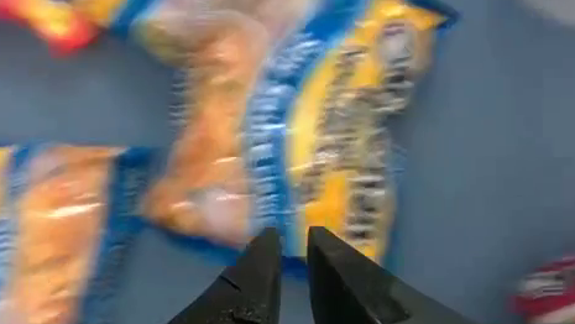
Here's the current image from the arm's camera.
Straight-line distance, the blue-yellow packet at pixel 291,120 to the surface at 241,145: 0.022 metres.
Between the surface at 6,76 and the surface at 552,200, the distance is 0.333 metres.
Taking depth into account, the surface at 491,283 and the surface at 265,97 are 0.118 metres apart.
The vector from the surface at 74,90 to the surface at 495,110 has a length of 0.239 metres.
The blue-yellow packet at pixel 291,120 sits 0.164 metres from the camera.
The camera sees the surface at 495,110 at a depth of 0.183 metres.
